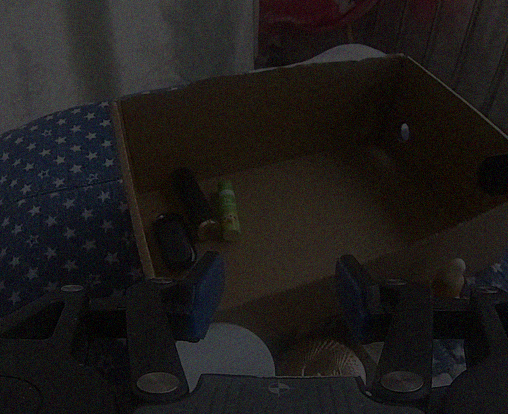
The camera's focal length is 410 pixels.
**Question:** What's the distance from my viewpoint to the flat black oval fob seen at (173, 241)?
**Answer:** roughly 13 inches

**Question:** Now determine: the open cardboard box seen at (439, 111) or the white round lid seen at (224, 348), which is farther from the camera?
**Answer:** the open cardboard box

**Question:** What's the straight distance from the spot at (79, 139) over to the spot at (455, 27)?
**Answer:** roughly 46 inches

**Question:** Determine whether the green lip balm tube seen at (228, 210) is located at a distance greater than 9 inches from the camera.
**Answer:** yes

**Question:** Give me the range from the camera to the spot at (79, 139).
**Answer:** roughly 17 inches

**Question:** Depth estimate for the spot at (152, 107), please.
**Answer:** roughly 13 inches

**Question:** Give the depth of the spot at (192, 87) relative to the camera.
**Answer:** roughly 13 inches

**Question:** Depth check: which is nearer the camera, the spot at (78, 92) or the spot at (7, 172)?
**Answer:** the spot at (7, 172)

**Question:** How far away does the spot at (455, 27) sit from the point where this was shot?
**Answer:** roughly 44 inches

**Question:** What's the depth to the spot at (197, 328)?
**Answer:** roughly 4 inches

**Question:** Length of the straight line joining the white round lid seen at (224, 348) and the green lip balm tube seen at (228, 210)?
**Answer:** roughly 7 inches

